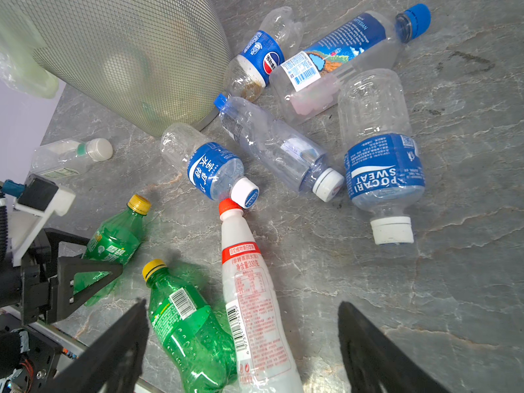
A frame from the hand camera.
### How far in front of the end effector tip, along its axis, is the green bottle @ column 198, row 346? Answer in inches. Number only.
3

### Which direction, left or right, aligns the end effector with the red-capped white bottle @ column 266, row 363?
right

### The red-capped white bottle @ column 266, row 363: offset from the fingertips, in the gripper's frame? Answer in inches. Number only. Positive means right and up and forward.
1, -5, 2

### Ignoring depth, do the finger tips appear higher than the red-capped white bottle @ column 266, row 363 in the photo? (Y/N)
Y

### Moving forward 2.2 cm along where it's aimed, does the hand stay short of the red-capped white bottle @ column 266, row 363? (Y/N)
Y

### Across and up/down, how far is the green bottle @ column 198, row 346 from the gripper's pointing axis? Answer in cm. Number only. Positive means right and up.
-4, -14

